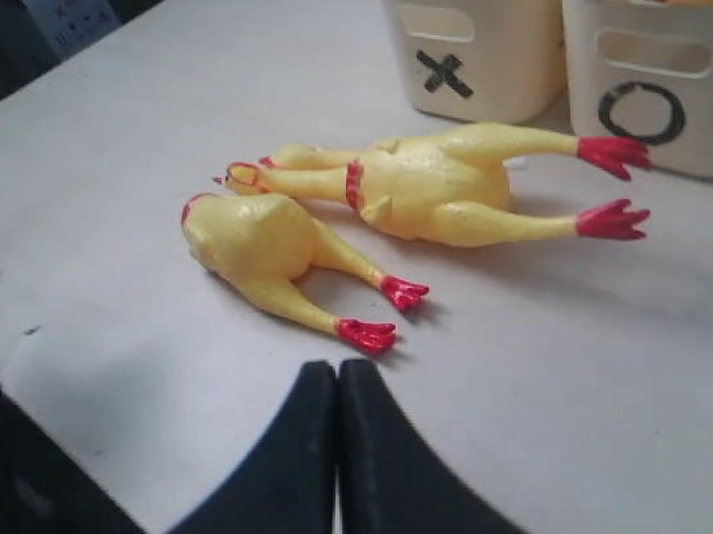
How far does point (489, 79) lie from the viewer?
22.60 inches

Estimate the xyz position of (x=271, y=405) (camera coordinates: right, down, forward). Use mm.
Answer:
(-59, 96, 453)

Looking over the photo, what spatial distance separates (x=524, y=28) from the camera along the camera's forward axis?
0.53 metres

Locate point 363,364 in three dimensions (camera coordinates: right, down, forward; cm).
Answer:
(0.1, 1.7, 11.1)

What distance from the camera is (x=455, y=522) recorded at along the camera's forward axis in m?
0.07

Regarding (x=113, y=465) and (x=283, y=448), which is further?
(x=113, y=465)

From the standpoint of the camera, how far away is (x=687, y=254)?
18.42 inches

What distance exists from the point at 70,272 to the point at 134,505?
26.8 cm

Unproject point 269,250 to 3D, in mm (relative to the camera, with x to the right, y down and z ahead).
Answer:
(-66, -13, 490)

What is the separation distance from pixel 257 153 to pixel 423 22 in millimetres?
220

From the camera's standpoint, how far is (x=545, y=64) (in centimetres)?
57.6

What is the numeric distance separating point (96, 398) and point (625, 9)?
473 millimetres

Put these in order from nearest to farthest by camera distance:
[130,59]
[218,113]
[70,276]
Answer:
[70,276] → [218,113] → [130,59]

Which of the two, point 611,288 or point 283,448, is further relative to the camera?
point 611,288

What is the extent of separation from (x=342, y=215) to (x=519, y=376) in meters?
0.22

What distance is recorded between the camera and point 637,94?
49.1 cm

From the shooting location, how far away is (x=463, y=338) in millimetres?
458

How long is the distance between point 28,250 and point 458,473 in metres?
0.49

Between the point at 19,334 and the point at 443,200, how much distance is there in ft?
1.26

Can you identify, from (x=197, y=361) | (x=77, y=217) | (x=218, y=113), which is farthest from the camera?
(x=218, y=113)

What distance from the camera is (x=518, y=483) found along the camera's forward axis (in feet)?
1.25

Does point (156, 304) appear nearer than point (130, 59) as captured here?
Yes

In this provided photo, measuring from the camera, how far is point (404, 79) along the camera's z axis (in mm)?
643
